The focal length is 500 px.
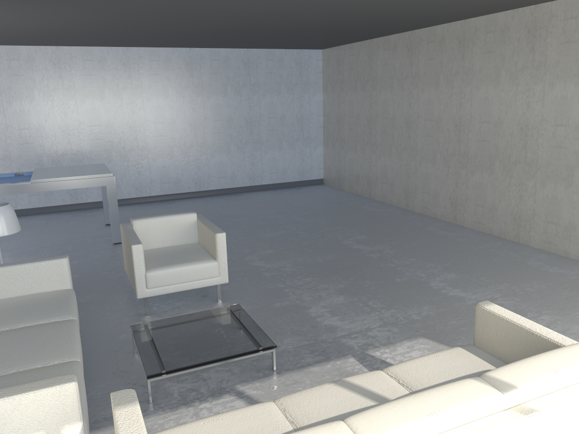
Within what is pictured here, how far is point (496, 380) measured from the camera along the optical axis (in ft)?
5.85

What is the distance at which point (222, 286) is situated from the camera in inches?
179

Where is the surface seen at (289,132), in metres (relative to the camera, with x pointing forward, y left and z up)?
(9.25, -0.01, 1.56)

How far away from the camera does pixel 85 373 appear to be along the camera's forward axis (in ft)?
10.3

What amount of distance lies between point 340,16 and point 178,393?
4.25 metres

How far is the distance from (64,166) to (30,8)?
2509 millimetres

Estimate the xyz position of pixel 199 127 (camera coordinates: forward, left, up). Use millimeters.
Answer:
(8551, 1528, 1528)

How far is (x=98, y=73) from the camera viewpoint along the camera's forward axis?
7735 mm

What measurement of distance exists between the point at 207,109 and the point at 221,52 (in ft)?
3.26

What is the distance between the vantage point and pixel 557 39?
4896 millimetres

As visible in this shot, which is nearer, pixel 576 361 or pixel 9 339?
pixel 576 361

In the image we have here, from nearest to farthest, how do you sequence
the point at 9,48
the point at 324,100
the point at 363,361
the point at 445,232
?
the point at 363,361 < the point at 445,232 < the point at 9,48 < the point at 324,100

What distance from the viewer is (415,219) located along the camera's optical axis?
22.3ft

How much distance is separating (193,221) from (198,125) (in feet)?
14.2

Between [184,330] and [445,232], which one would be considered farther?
[445,232]

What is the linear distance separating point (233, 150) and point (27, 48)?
3470 millimetres

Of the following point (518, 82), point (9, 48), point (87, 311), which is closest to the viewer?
point (87, 311)

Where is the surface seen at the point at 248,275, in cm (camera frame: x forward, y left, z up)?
(483, 39, -56)

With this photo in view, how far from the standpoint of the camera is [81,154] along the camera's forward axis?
787 centimetres

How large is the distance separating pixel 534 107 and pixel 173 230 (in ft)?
12.7

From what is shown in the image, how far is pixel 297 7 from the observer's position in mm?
4813

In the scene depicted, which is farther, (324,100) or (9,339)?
(324,100)

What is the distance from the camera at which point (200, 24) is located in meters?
5.74
